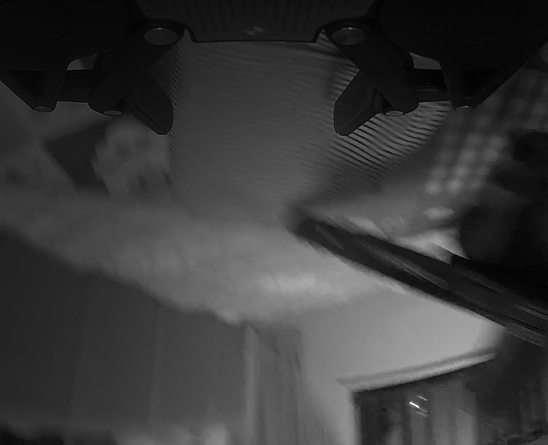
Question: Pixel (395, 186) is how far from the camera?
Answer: 343 millimetres.

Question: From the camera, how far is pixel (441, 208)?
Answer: 389 millimetres.

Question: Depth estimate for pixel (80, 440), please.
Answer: 702 millimetres.

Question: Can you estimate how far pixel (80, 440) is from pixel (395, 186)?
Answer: 1106 millimetres.

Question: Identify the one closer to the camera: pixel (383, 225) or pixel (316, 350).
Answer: Pixel (383, 225).

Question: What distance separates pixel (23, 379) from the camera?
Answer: 348 millimetres.

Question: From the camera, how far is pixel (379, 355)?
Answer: 1400 millimetres.

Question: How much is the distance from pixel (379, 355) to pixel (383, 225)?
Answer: 1231 millimetres.

